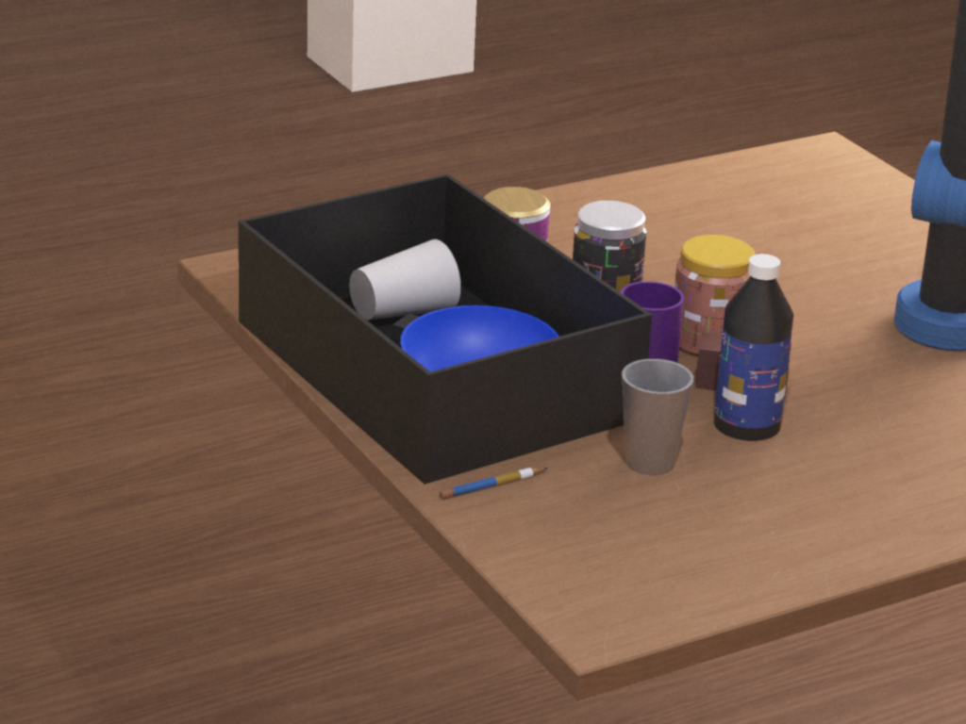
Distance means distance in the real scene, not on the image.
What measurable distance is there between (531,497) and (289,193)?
2.513m

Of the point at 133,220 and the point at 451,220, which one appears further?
the point at 133,220

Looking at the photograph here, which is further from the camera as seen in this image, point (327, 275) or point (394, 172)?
point (394, 172)

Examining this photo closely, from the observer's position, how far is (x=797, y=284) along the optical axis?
2.743 metres

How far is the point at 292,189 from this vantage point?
4772mm

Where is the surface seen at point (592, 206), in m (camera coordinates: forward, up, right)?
(2.576, 0.165, 0.117)

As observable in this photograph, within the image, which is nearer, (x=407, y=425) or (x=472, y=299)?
(x=407, y=425)

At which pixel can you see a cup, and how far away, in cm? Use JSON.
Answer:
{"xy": [407, 283], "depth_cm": 257.2}

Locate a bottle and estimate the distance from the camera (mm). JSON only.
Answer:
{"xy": [754, 355], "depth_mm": 2383}

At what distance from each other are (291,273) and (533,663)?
1.106m

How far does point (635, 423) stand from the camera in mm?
2336

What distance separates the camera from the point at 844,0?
585.9cm

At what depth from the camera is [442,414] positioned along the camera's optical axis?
230.3cm

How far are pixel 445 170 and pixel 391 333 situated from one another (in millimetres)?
2318

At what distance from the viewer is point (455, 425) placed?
2.318 metres

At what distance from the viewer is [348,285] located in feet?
8.728

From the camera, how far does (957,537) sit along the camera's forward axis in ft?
7.501

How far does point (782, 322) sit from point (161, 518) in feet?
5.132

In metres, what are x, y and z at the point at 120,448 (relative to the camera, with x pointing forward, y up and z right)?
(3.878, -0.138, -0.579)
